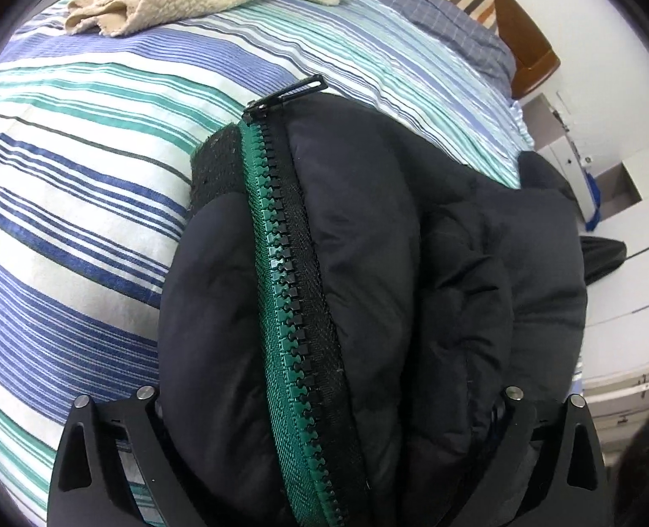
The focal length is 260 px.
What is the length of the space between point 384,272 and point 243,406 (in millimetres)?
61

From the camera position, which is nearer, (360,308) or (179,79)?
(360,308)

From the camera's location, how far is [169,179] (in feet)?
0.336

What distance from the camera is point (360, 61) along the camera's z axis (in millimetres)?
244

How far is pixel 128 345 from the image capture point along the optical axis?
7.5 cm

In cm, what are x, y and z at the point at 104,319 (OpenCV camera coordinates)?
(-8.5, 2.0, 7.3)

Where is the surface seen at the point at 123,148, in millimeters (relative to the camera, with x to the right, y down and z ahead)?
(-100, -59, 94)

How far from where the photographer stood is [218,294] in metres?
0.071

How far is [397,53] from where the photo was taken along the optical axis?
342 millimetres

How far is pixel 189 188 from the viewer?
10.6 centimetres

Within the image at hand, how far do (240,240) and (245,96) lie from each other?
0.120 metres

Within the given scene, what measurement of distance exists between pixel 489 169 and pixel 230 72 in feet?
1.214

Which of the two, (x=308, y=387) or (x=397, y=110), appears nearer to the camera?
(x=308, y=387)

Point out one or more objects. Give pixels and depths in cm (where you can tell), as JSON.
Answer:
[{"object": "striped bed", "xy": [75, 197]}, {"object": "black puffer jacket", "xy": [371, 282], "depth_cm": 8.3}]

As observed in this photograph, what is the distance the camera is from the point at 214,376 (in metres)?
0.062

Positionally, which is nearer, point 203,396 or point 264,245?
point 203,396

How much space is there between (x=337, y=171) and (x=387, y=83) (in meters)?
0.248

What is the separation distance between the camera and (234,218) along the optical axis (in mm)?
81
